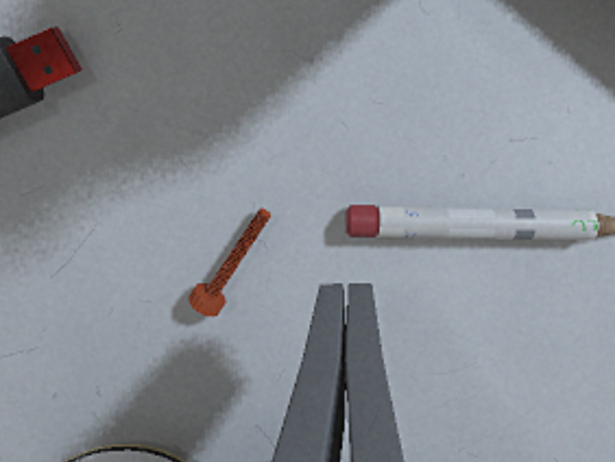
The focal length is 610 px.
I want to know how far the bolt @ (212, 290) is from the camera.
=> 7.0 inches
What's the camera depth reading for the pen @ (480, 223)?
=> 6.6 inches
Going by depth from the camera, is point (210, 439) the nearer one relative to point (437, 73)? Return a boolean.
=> False
